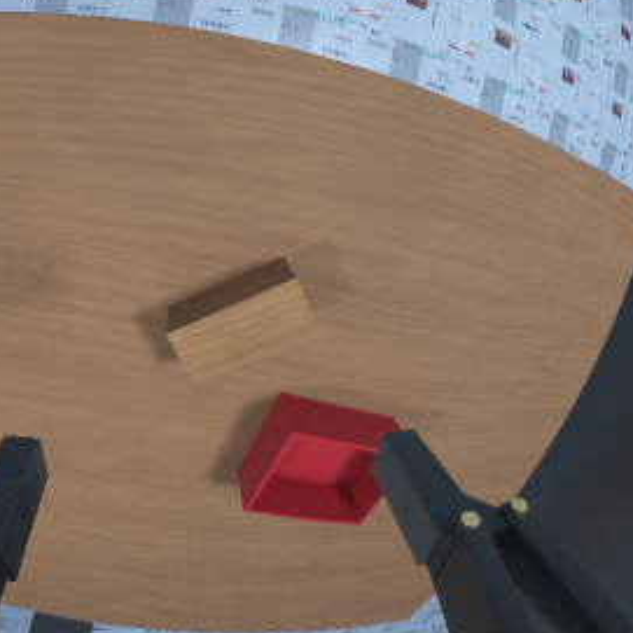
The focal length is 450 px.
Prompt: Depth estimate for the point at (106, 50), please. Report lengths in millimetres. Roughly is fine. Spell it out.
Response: Two hundred forty-eight millimetres.

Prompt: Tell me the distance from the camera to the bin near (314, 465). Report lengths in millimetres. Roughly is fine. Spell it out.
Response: Four hundred sixty-two millimetres.

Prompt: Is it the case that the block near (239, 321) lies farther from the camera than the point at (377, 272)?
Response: No.

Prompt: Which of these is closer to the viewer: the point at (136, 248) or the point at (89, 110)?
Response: The point at (89, 110).

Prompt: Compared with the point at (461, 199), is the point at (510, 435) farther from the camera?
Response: Yes.

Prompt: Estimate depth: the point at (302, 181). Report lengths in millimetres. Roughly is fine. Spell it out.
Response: Three hundred thirty-one millimetres.

